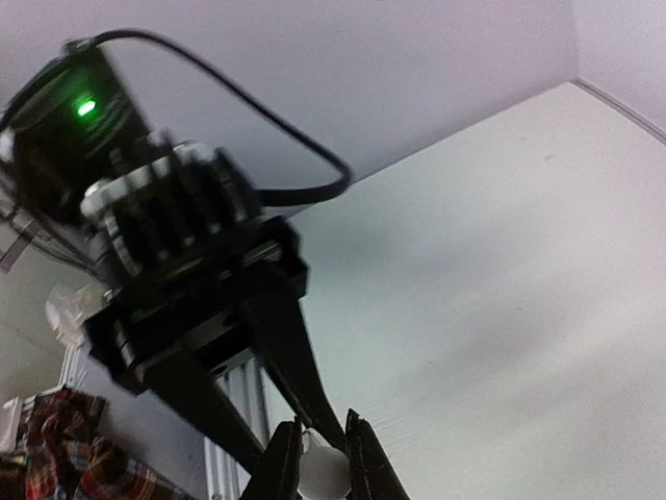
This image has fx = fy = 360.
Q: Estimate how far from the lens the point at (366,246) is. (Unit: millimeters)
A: Around 521 mm.
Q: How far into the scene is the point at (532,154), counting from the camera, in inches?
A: Around 18.9 in.
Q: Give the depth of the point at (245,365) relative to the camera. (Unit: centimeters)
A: Around 47.6 cm.
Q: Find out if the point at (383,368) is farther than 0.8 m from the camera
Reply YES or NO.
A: NO.
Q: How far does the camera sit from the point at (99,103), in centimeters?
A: Around 12.3 cm.
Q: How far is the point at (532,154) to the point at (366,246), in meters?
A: Around 0.300 m.
